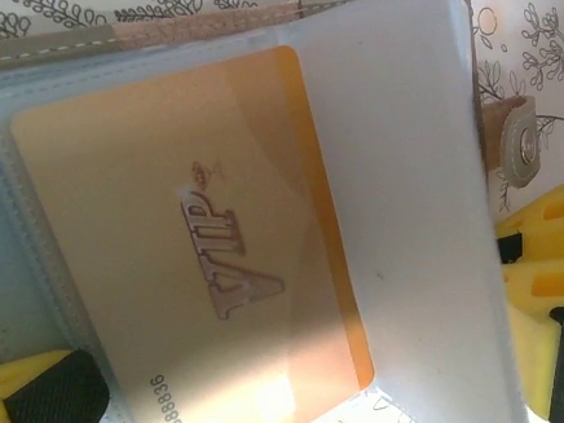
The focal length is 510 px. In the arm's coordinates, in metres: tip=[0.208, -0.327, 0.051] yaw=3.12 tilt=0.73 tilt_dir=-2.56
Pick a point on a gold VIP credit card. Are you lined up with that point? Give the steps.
Gold VIP credit card: pixel (192, 277)
Where the gripper would land, going straight down: (273, 333)
Offset right in the picture ≈ -0.018 m
Offset up in the picture ≈ 0.017 m
Picture right, in the arm's axes = (cos(yaw), sin(yaw)) = (cos(3.12), sin(3.12)) = (-1.000, 0.022)
Picture up, in the arm's axes = (-sin(yaw), cos(yaw)) = (-0.022, -1.000)
Move = offset right × picture right + offset up × picture up = -0.018 × (-1.000, 0.022) + 0.017 × (-0.022, -1.000) = (0.018, -0.017) m
New position = tip + move = (0.208, -0.327) + (0.018, -0.017) = (0.226, -0.344) m
Length of the move = √(0.018² + (-0.017)²) = 0.025 m
Lined up (within 0.02 m)? 0.025 ≥ 0.02, so no
